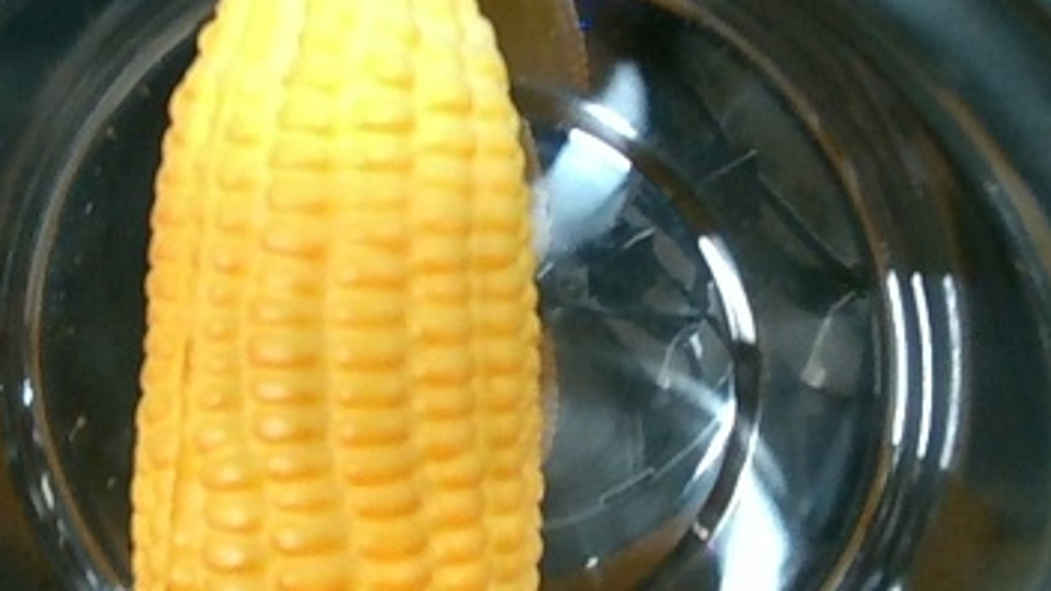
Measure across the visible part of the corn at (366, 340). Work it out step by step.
Real size ≈ 4.4 cm
Edge pixels: (147, 334), (541, 346)
Size in pixels = √((541 − 147)² + (346 − 334)²) = 394 px
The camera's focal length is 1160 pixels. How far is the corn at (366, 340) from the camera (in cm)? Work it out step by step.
Distance from the camera = focal length × real size ÷ size in pixels = 1160 × 4.4 ÷ 394 = 13.0 cm
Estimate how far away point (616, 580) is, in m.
0.25
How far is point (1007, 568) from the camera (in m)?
0.19
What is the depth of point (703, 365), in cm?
24.5
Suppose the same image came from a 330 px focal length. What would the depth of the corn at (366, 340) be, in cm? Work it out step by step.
Distance from the camera = focal length × real size ÷ size in pixels = 330 × 4.4 ÷ 394 = 3.7 cm
